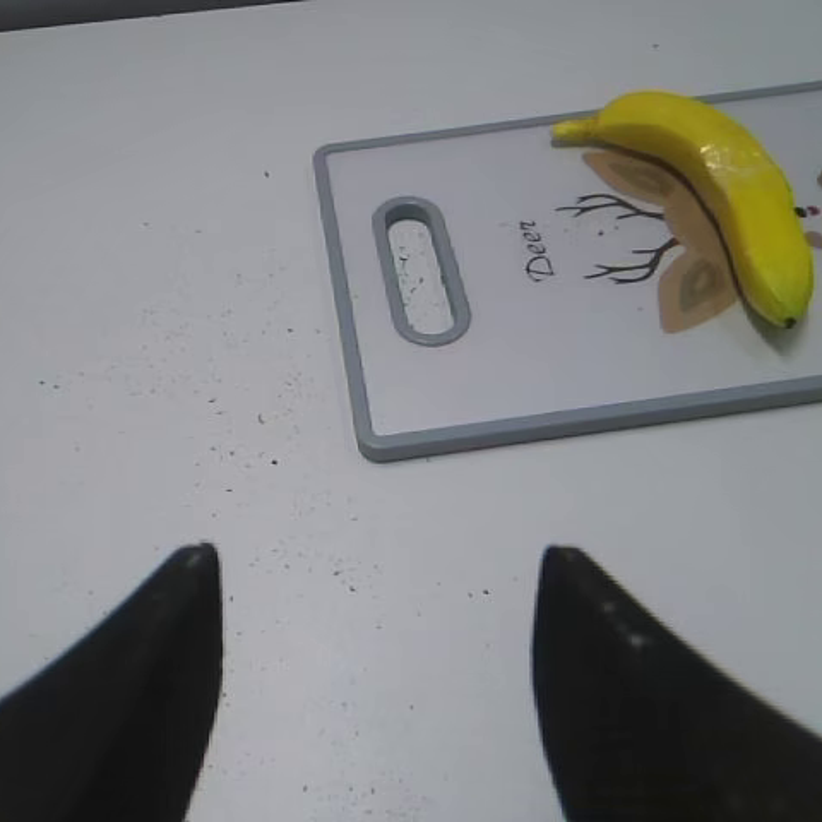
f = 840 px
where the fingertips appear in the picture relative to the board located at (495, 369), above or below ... Below
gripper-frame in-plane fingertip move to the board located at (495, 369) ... Right: 6.1 centimeters / down: 6.2 centimeters
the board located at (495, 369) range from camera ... 40.8 centimeters
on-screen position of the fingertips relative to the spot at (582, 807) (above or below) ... Above
